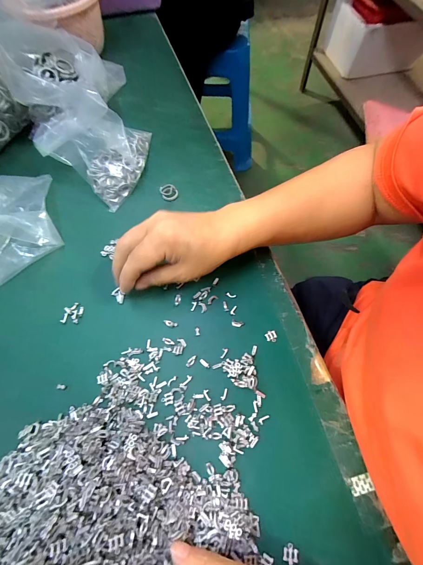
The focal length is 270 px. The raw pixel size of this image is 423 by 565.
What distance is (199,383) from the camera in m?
0.264

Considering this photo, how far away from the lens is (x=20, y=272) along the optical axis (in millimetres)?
317

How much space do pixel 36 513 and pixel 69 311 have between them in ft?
0.562

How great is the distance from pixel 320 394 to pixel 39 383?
0.899ft

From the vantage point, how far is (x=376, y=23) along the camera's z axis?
40.06 inches

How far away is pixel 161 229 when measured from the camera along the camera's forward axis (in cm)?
23.4

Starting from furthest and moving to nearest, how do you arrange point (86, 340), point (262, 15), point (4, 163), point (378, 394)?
point (262, 15), point (4, 163), point (86, 340), point (378, 394)

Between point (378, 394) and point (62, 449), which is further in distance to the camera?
point (62, 449)

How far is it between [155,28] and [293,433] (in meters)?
0.719

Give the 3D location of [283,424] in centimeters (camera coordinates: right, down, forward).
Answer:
(6.5, 12.9, 24.7)

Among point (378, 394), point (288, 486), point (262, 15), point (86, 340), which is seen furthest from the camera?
point (262, 15)

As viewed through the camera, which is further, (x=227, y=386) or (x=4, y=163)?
(x=4, y=163)

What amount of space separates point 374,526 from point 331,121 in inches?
67.68

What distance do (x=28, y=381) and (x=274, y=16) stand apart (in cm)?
236.2

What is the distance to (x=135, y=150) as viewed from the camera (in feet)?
1.241

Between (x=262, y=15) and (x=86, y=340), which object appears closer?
(x=86, y=340)

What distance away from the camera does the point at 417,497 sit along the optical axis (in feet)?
0.532

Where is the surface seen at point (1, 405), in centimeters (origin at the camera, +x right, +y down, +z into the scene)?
(-20.3, 11.9, 26.3)

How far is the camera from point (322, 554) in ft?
0.697

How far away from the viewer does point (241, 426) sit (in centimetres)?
24.7

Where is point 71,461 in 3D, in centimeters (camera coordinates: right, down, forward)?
(-11.6, 14.7, 22.4)

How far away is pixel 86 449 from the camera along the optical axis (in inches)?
9.01

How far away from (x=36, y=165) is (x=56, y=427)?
1.152ft
